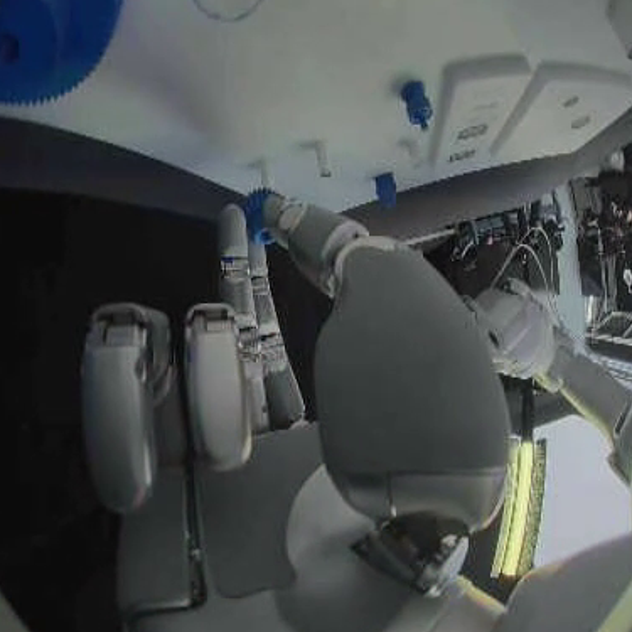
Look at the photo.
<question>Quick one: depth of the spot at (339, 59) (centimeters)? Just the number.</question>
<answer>7.7</answer>
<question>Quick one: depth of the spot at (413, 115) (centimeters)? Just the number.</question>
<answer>10.4</answer>
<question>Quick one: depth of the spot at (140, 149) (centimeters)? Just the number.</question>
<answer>8.9</answer>
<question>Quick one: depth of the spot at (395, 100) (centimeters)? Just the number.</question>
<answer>10.7</answer>
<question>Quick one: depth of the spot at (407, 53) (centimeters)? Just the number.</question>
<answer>7.4</answer>
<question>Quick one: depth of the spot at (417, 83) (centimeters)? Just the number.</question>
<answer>9.3</answer>
